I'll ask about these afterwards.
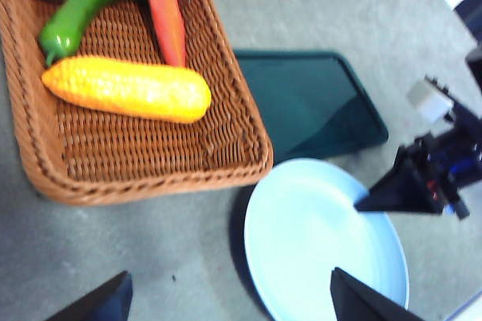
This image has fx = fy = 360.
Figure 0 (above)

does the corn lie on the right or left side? left
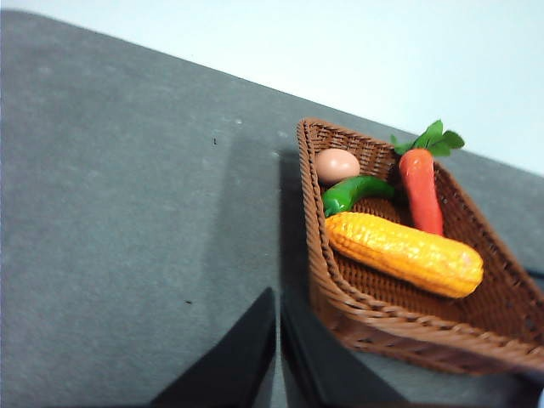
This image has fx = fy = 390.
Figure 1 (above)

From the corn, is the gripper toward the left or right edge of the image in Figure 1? left
